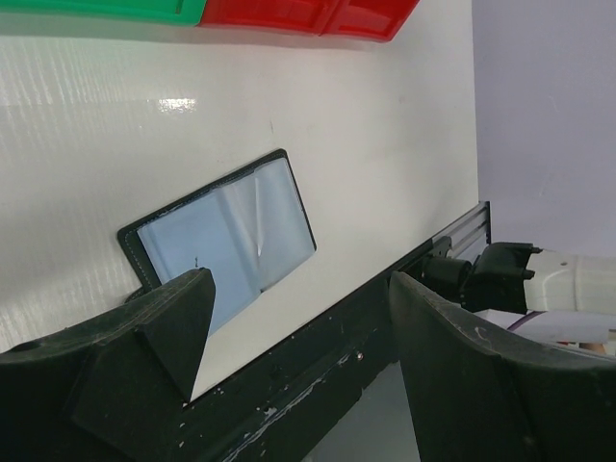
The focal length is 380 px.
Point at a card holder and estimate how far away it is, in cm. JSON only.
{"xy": [243, 226], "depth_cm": 29.6}
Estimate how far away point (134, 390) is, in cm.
8.4
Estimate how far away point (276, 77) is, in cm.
32.3
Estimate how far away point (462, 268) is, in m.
0.51
